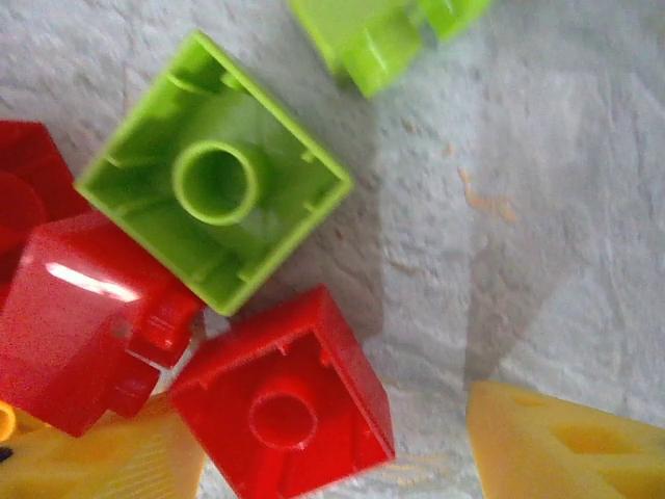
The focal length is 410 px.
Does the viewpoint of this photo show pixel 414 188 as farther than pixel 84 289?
Yes

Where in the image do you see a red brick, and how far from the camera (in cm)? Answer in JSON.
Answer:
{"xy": [286, 405], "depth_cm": 8.0}

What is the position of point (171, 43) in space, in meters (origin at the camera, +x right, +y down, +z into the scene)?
(-0.032, -0.041, 0.079)

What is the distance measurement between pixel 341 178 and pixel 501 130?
3.8 cm

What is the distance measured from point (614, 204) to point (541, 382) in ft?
0.140

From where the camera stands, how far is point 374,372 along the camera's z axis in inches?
3.58

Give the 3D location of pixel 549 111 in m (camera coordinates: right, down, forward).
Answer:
(0.042, -0.027, 0.079)

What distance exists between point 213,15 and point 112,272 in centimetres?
5.2

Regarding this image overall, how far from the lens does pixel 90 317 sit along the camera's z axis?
0.065 meters

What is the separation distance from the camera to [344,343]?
0.078 metres

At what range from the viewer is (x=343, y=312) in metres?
0.092

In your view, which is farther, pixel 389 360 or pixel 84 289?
pixel 389 360

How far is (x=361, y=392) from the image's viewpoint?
0.231 feet

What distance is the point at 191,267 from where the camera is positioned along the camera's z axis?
0.238 feet

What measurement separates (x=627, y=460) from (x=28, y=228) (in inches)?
4.33

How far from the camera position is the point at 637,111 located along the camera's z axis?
7.8 centimetres

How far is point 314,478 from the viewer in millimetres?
77
